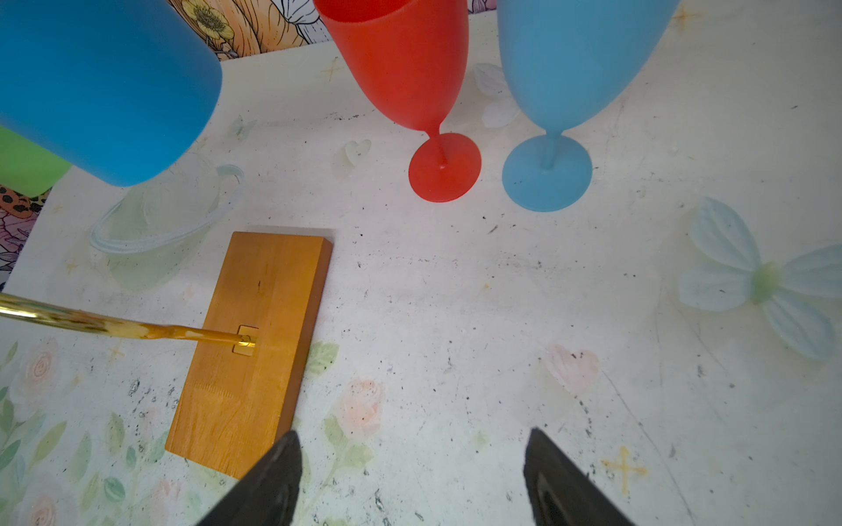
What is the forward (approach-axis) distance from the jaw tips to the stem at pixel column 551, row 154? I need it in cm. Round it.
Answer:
about 20 cm
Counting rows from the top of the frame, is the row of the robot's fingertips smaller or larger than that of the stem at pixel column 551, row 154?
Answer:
larger
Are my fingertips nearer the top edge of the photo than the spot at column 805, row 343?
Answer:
no
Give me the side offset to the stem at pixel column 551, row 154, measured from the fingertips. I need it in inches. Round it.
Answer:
5 in right
